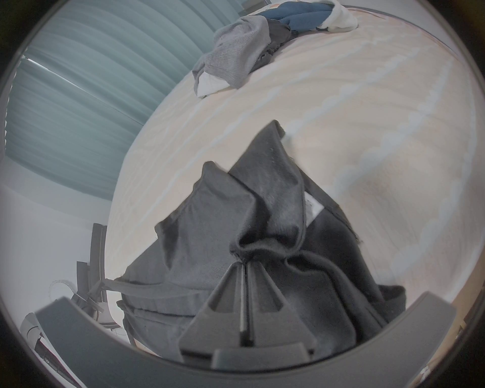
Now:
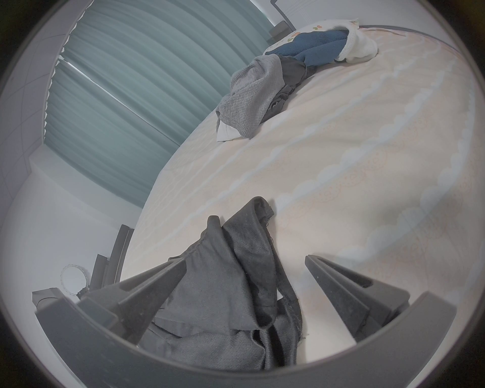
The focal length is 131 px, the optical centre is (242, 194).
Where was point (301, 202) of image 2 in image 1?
[313, 123]
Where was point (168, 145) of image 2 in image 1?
[132, 125]
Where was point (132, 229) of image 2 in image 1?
[105, 226]
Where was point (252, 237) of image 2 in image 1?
[274, 155]
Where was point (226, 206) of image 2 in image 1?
[224, 148]
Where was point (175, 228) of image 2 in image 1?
[158, 195]
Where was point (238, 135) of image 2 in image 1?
[225, 85]
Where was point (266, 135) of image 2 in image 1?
[257, 82]
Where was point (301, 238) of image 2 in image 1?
[323, 150]
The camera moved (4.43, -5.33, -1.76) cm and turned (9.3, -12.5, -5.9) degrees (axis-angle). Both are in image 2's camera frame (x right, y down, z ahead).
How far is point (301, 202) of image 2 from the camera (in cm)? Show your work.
Same point in image 1: (313, 123)
Lens distortion: too large to triangulate
Depth ≈ 12.2 cm
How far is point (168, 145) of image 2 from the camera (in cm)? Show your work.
Same point in image 1: (132, 125)
Lens distortion: too large to triangulate
Depth ≈ 149.0 cm
